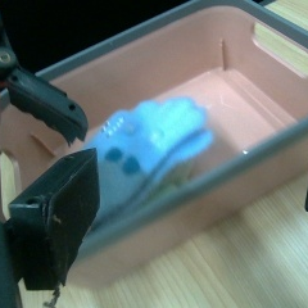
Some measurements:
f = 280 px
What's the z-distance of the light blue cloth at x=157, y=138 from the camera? Roughly 203 mm.
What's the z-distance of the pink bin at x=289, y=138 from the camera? Roughly 161 mm.
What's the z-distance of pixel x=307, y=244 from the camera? Roughly 198 mm.
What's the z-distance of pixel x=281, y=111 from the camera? Roughly 274 mm.
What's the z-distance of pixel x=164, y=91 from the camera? Roughly 336 mm.
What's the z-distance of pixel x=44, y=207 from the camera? Roughly 62 mm.
